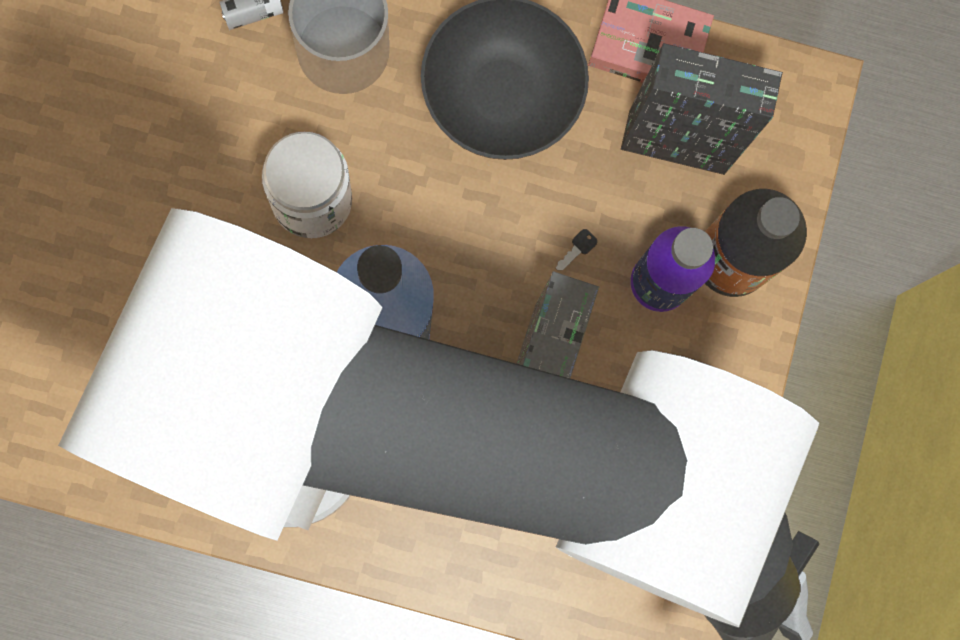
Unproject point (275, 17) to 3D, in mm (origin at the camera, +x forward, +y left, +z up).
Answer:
(1361, 180, 267)

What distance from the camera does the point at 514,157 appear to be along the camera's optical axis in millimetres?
1306

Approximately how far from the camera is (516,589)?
129.8cm

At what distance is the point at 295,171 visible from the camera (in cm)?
123.3

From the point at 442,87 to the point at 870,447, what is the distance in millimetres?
1066

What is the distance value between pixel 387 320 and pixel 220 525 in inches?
11.68

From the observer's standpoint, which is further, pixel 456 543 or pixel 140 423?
pixel 456 543

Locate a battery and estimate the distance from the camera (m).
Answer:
(248, 11), 1.336 m

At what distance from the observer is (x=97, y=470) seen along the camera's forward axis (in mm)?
1297

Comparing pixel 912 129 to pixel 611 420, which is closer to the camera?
pixel 611 420

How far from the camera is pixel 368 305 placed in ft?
2.022

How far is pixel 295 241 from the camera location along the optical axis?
4.373 feet

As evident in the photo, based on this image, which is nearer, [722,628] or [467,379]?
[467,379]

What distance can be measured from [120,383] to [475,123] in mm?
800

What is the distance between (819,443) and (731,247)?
1.041 meters

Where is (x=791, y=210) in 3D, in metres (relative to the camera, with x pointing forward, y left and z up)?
(1.179, -0.238, 0.084)

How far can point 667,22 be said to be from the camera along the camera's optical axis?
4.427 feet

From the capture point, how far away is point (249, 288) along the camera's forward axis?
1.920 feet
